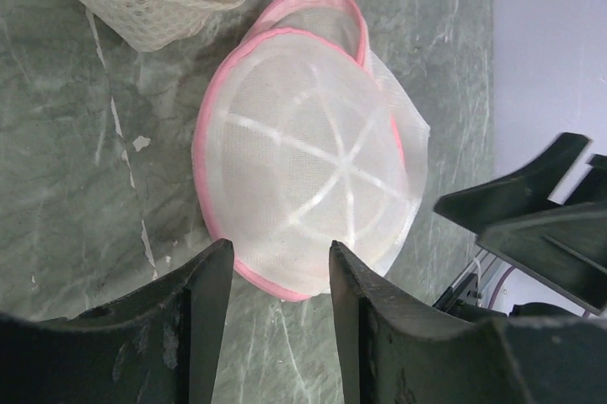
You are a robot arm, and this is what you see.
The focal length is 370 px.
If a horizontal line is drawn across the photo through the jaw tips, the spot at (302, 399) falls below it.
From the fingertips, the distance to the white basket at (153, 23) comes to 4 inches.
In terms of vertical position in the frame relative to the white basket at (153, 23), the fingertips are further down.
